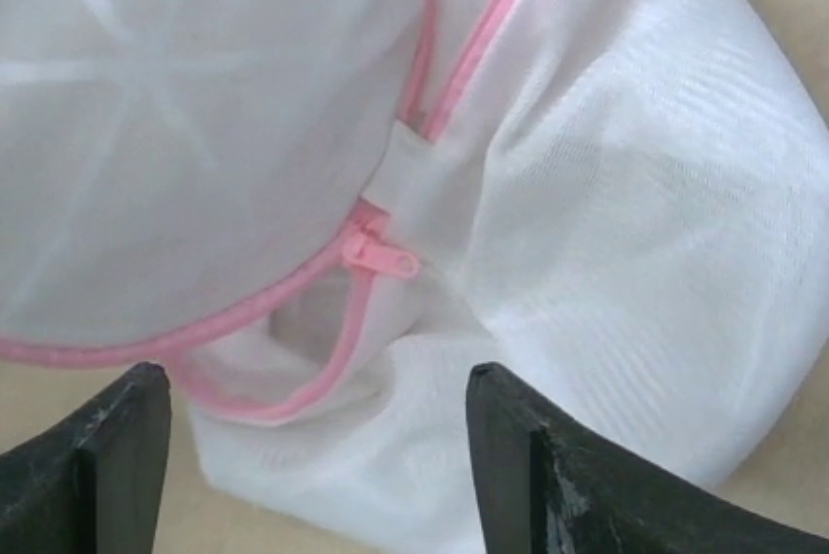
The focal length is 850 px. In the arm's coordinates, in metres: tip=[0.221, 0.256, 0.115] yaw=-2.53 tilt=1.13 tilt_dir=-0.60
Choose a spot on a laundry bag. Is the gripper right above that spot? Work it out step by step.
Laundry bag: at (348, 158)
Where the gripper would land: (548, 381)
Gap right in the picture: about -0.032 m
Gap up in the picture: about 0.058 m
Picture right, in the arm's axes = (cos(yaw), sin(yaw)) = (cos(-2.53), sin(-2.53)) = (-0.819, -0.574)
Picture up, in the arm's axes = (-sin(yaw), cos(yaw)) = (0.574, -0.819)
Move = gap right * picture right + gap up * picture up = -0.032 * (-0.819, -0.574) + 0.058 * (0.574, -0.819) = (0.059, -0.029) m
Goal = tip + move = (0.221, 0.256) + (0.059, -0.029) = (0.280, 0.227) m
Distance to move = sqrt(0.059^2 + (-0.029)^2) = 0.066 m
Lined up (within 0.02 m)? 0.066 >= 0.02, so no
